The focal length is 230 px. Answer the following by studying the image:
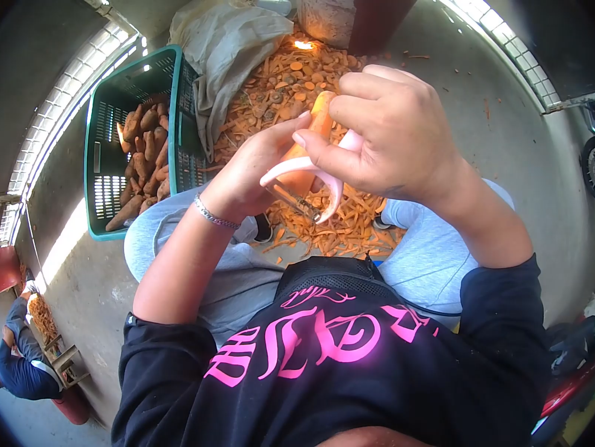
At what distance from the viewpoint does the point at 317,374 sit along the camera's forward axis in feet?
0.542

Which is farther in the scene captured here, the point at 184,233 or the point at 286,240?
the point at 286,240

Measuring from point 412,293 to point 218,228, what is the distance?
32.3 cm

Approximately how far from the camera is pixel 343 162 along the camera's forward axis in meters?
0.145

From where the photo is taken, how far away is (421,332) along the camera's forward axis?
7.50 inches

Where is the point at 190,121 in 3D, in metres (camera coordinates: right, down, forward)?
(-0.286, -0.272, 0.521)

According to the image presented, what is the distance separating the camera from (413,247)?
0.372 meters

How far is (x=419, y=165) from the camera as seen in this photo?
0.129 meters

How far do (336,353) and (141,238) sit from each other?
0.299 meters

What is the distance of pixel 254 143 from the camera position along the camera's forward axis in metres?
0.180

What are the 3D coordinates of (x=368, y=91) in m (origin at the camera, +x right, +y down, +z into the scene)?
(0.045, -0.084, 0.123)

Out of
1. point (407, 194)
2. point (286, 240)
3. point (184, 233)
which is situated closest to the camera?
point (407, 194)

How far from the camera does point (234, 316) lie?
33.9 centimetres

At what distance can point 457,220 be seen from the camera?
0.168 meters

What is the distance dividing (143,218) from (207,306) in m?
0.171

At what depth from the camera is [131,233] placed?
11.41 inches

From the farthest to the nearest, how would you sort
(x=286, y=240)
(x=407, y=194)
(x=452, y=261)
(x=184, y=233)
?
(x=286, y=240) → (x=452, y=261) → (x=184, y=233) → (x=407, y=194)

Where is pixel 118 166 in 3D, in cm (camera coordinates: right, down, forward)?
(-59.9, -19.1, 57.5)

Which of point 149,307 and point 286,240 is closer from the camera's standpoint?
point 149,307

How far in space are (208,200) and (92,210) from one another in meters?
0.568

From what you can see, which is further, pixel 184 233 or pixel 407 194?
pixel 184 233

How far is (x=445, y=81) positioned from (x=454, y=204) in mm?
887

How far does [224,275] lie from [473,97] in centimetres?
112.8
